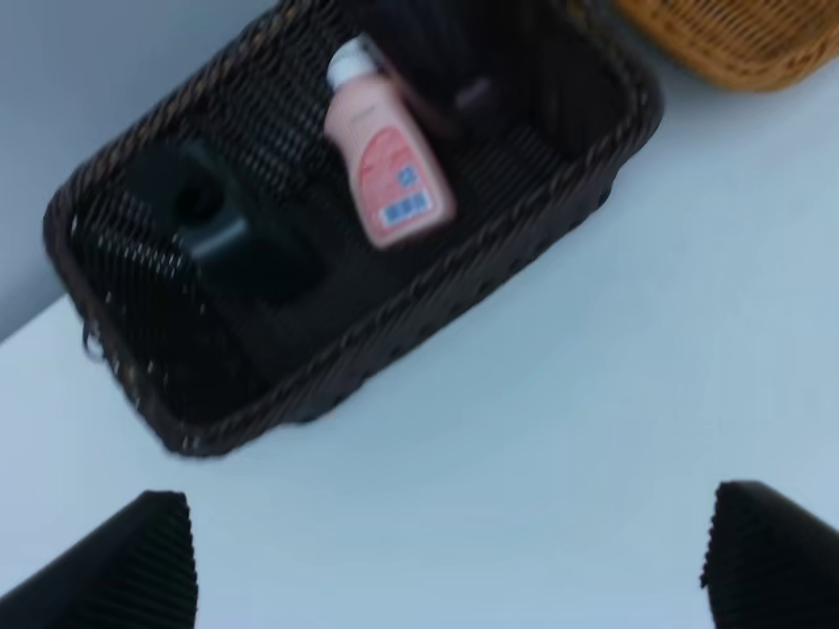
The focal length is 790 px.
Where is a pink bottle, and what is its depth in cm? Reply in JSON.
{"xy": [387, 164], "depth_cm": 43.7}
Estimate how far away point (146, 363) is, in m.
0.406
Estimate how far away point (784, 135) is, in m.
0.439
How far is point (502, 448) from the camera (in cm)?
44.1
